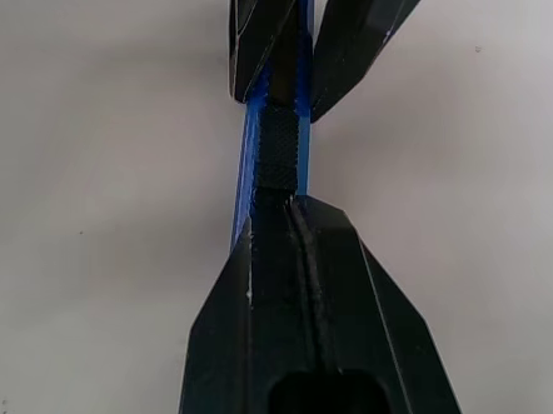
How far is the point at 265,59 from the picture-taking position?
0.109 metres

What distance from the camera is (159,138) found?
122mm

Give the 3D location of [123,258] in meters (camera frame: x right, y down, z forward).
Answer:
(-0.035, 0.012, 0.111)

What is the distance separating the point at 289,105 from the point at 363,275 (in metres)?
0.059

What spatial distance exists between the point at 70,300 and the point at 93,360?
14 mm

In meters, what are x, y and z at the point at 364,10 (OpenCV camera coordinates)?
(0.017, -0.037, 0.091)

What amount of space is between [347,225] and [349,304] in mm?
15

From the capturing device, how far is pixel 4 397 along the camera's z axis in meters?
0.101

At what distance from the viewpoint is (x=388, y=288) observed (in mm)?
68

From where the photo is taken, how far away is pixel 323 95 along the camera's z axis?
4.26 inches

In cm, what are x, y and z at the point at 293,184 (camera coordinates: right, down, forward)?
(0.4, -0.5, 11.0)

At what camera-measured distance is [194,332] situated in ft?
0.210

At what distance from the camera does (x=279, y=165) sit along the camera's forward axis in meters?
0.110

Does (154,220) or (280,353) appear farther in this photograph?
(154,220)

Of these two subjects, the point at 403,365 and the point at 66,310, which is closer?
the point at 403,365

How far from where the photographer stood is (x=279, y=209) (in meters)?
0.084

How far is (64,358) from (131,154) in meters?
0.048

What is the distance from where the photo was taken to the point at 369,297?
6.6cm

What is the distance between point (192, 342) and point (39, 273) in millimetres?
61

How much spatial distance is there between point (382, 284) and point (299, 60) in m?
0.071
